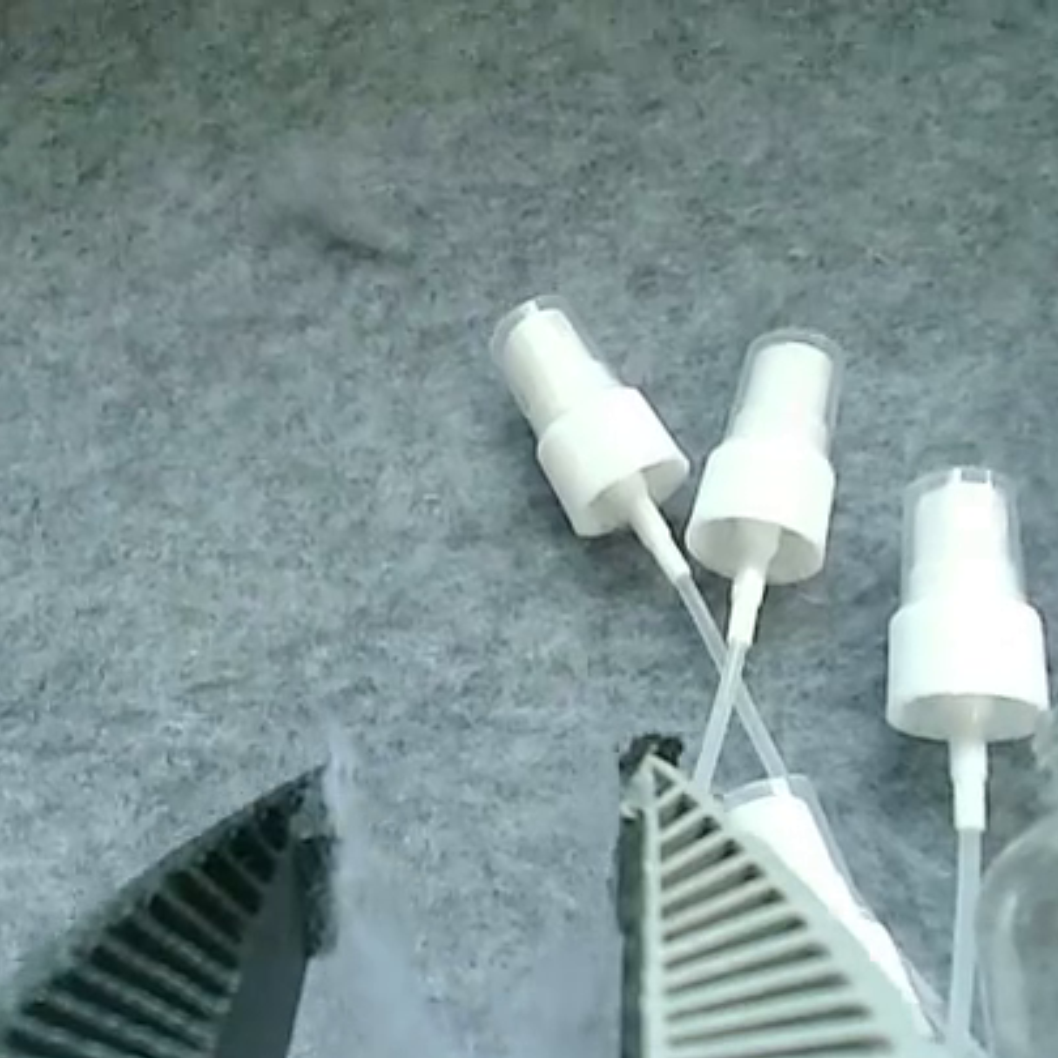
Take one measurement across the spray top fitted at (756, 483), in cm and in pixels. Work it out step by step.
Actual size ≈ 2.1 cm
Opposite edges: (703, 476), (832, 495)
Apparent size = sqrt((832 - 703)^2 + (495 - 476)^2) = 130 px
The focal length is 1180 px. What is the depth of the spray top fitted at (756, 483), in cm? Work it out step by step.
Distance = focal length * actual size / apparent size = 1180 * 2.1 / 130 = 19.1 cm
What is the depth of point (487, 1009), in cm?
19.6
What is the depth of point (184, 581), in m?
0.24
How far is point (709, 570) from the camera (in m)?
0.21
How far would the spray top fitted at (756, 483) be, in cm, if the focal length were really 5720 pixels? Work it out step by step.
Distance = focal length * actual size / apparent size = 5720 * 2.1 / 130 = 92.4 cm
